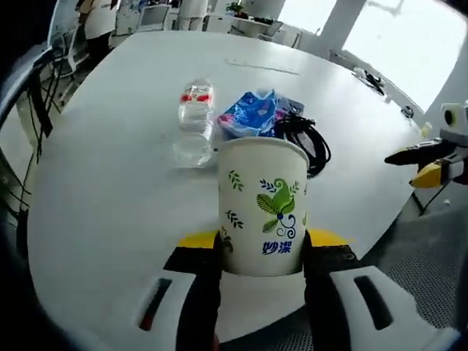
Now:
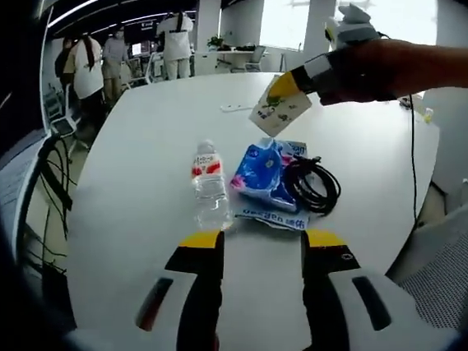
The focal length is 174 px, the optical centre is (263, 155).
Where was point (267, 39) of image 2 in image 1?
[286, 17]
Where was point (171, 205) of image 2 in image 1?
[151, 132]
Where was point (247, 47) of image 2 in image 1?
[264, 19]
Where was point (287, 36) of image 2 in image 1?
[306, 19]
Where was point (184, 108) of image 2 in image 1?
[189, 53]
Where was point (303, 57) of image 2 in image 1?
[318, 42]
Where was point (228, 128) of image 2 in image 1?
[228, 77]
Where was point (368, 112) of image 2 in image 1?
[370, 105]
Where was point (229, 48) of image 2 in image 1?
[246, 17]
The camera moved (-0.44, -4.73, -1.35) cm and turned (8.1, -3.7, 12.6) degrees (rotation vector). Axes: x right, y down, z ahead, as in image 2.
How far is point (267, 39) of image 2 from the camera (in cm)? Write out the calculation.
Match in image 1: (286, 17)
Lens distortion: too large to triangulate
Depth by eye ~ 367.7 cm
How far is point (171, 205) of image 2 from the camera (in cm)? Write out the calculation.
Match in image 1: (151, 132)
Lens distortion: too large to triangulate
Depth by eye ~ 23.9 cm
